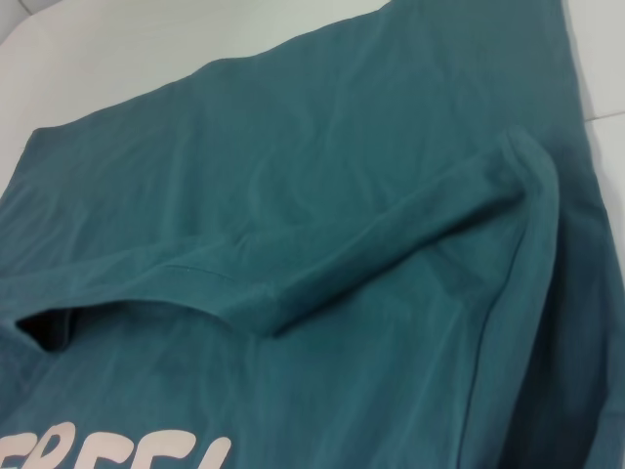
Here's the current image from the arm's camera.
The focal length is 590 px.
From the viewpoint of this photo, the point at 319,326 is three hundred one millimetres away.
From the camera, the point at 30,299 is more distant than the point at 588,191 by one hundred fifty-five millimetres.
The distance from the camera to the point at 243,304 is three hundred thirty-seven millimetres.
